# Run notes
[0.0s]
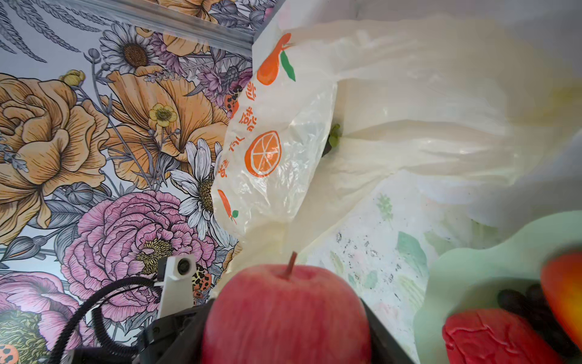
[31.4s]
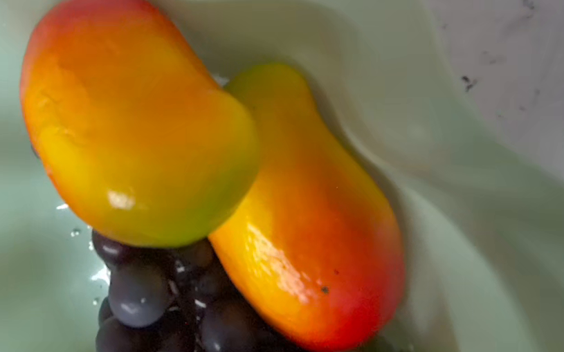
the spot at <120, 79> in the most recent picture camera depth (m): 0.101
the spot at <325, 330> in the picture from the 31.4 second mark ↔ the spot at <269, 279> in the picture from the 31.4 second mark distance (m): 0.019
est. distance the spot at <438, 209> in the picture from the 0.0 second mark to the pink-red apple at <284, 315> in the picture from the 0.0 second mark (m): 0.238
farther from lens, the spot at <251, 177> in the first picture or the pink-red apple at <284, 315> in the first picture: spot at <251, 177> in the first picture
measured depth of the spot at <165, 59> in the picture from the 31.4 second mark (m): 0.106
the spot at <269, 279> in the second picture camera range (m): 0.133
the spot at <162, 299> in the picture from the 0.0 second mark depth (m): 0.269
